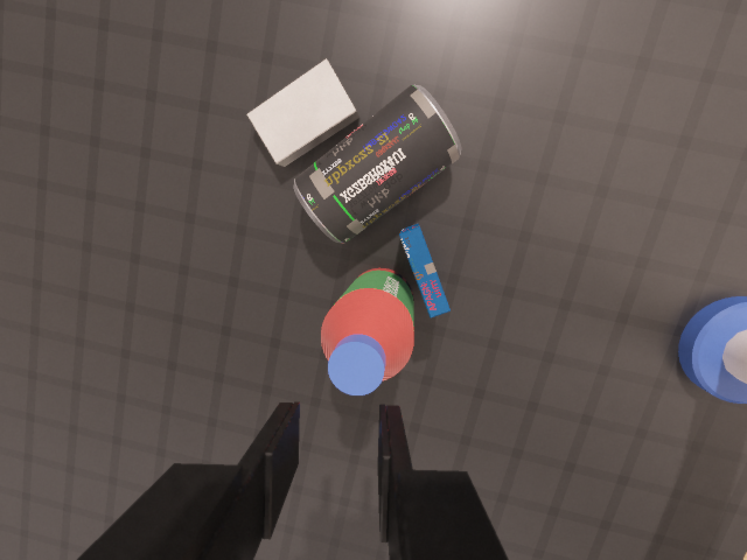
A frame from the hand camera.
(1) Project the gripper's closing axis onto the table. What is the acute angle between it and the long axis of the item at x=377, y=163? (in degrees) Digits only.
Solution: 38
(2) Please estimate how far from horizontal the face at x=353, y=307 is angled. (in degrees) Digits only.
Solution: 61
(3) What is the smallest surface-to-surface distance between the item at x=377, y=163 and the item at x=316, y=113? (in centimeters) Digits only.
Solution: 1.6
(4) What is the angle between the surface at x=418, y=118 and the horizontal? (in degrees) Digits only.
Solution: 9
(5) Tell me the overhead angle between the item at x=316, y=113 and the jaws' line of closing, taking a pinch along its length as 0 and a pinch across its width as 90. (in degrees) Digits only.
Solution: 32
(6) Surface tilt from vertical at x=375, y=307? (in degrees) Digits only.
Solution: 28
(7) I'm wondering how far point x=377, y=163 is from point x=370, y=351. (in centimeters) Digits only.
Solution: 14.3
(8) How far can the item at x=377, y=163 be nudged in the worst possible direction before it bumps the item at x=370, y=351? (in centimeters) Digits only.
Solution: 3.1
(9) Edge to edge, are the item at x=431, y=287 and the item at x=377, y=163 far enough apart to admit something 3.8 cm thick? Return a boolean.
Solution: False
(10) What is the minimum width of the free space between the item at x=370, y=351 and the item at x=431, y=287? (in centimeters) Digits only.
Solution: 1.1
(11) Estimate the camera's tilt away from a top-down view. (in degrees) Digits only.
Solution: 11
